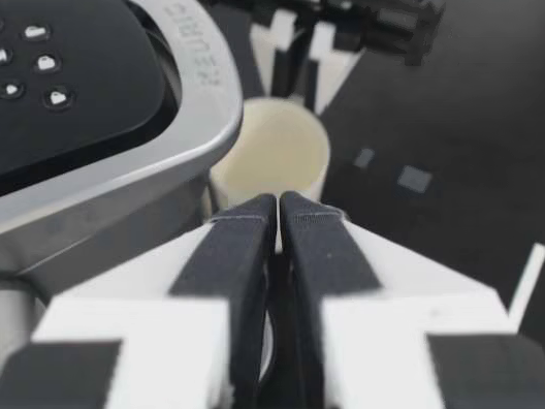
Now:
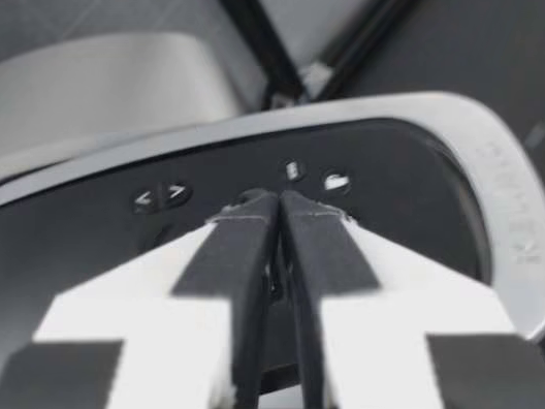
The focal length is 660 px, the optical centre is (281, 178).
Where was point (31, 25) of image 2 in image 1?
out of view
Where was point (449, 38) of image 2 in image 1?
hidden
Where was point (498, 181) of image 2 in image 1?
[183, 29]
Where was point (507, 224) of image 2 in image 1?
[192, 59]
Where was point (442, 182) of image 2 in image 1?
[134, 29]
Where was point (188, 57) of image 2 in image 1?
out of view
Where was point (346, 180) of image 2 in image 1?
[47, 30]
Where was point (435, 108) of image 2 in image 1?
out of view
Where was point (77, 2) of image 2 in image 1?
out of view
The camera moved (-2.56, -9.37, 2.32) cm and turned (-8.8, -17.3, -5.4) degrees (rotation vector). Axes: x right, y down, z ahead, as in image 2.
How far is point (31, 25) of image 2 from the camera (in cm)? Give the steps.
In image 1: out of view, so can't triangulate
Depth by eye ≈ 33.8 cm
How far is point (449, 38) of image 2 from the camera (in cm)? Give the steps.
In image 1: hidden, so can't triangulate
Depth by eye ≈ 54.9 cm
